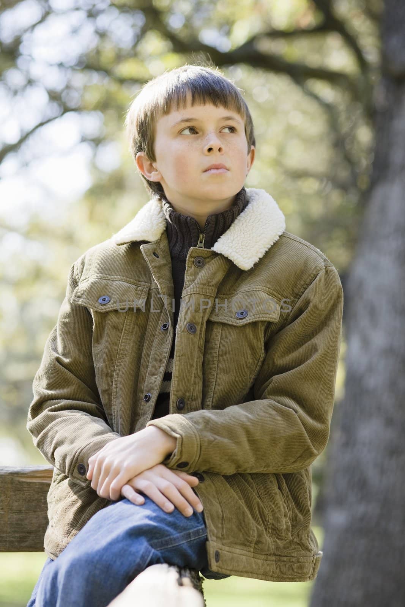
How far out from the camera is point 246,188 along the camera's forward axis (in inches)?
174

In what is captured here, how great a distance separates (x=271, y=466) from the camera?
3.49m

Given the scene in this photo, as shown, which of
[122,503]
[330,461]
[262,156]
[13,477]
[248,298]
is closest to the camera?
[122,503]

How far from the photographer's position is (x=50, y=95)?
1340 cm

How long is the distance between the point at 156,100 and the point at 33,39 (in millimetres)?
9080

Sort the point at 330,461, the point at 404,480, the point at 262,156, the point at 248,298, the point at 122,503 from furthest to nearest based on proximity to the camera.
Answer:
1. the point at 262,156
2. the point at 330,461
3. the point at 404,480
4. the point at 248,298
5. the point at 122,503

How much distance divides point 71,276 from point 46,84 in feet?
30.6

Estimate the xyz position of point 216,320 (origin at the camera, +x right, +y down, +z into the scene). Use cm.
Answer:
(4, 5, 375)

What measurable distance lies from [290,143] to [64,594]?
19.4 meters

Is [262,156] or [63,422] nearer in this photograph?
[63,422]

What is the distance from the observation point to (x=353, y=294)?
12.0 m

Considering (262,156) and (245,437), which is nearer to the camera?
(245,437)

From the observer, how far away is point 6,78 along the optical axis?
42.0 feet

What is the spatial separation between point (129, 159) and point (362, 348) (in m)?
5.95

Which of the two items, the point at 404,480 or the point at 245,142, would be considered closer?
the point at 245,142

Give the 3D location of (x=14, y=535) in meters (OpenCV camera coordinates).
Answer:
(-0.61, 0.75, 4.52)

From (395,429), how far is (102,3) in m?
4.93

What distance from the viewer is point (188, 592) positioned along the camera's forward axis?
2908 millimetres

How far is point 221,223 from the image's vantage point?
4035mm

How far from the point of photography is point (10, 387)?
2936 cm

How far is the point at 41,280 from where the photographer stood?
22.2m

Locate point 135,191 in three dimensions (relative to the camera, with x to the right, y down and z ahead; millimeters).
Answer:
(-910, -1513, 18812)

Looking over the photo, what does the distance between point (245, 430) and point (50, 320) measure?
2430 cm
